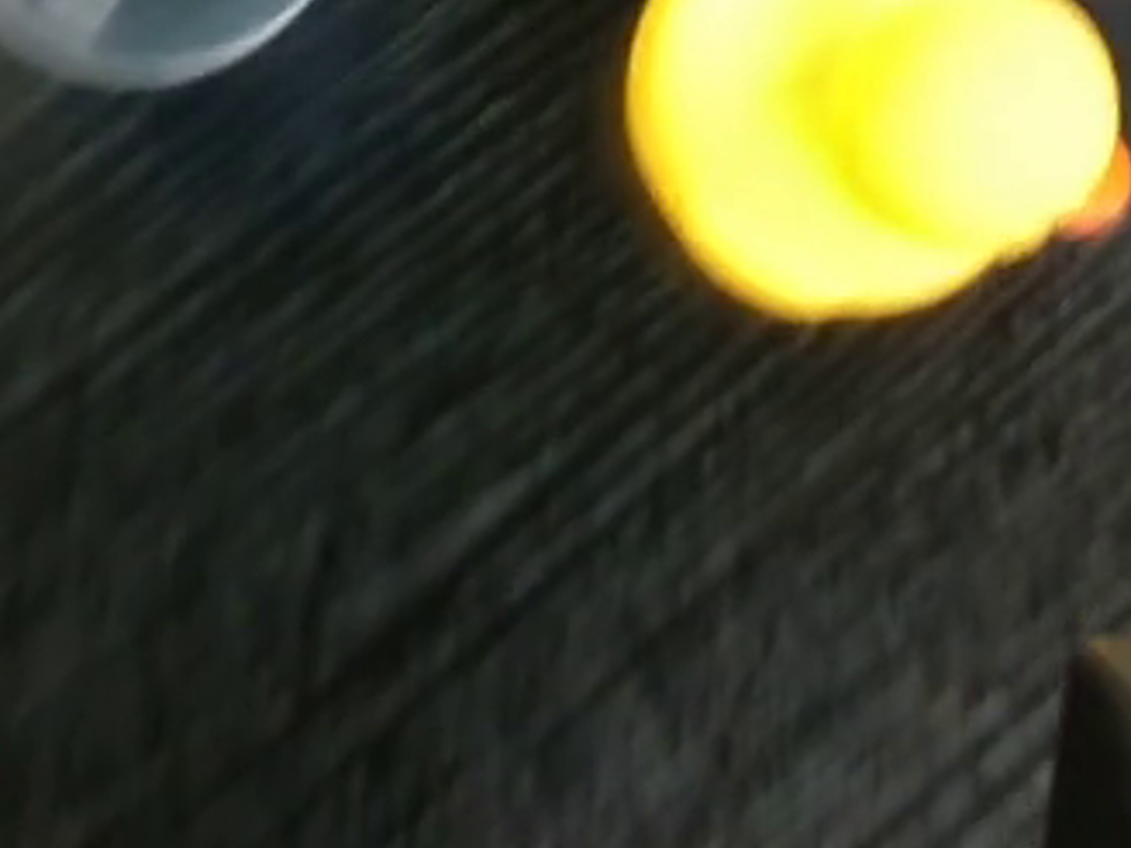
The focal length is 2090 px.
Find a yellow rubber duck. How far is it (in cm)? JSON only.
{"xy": [874, 112], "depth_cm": 21.7}
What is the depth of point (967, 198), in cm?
21.4
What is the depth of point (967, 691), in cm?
24.6
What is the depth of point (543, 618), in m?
0.246
